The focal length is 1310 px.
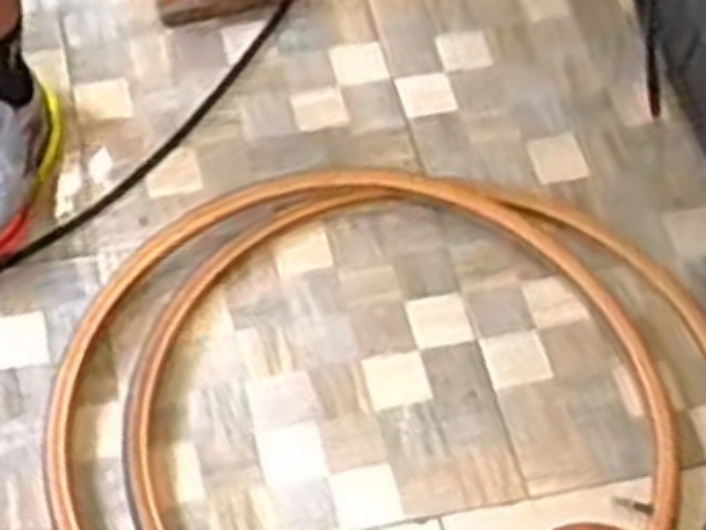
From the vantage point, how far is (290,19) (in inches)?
66.49

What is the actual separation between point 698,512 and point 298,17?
0.80 metres

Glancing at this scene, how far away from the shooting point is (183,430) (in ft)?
4.43

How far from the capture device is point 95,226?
1.53 metres

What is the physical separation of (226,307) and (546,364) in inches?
13.96

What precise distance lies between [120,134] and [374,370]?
45.6cm

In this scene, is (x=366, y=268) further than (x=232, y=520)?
Yes

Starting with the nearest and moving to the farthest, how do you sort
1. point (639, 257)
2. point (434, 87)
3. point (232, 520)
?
point (232, 520)
point (639, 257)
point (434, 87)

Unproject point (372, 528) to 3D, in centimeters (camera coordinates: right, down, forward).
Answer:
(1.9, 26.4, 129.6)

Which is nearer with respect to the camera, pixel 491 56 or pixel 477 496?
pixel 477 496

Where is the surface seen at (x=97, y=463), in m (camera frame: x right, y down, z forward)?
(-0.258, 0.200, 1.309)

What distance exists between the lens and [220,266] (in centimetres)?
147.1

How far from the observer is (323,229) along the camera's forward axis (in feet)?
4.93

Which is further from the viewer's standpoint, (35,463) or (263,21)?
(263,21)

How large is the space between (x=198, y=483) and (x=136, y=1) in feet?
2.31

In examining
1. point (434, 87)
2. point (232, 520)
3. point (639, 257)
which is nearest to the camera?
point (232, 520)

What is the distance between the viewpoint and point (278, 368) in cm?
140.3

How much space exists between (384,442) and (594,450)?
0.22 meters

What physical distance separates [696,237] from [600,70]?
0.864ft

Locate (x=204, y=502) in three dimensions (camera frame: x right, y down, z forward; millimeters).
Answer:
(-150, 239, 1306)

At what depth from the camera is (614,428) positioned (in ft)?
4.49

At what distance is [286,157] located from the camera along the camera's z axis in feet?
5.22

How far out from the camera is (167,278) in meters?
1.46
